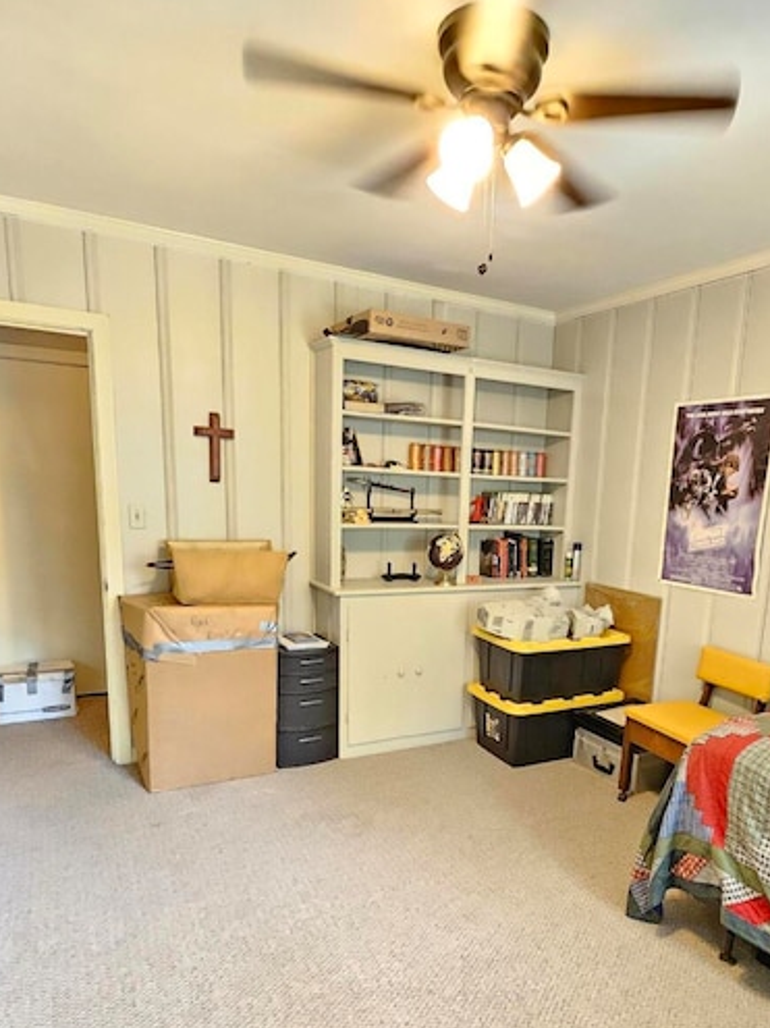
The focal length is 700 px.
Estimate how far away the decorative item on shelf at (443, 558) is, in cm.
390.0
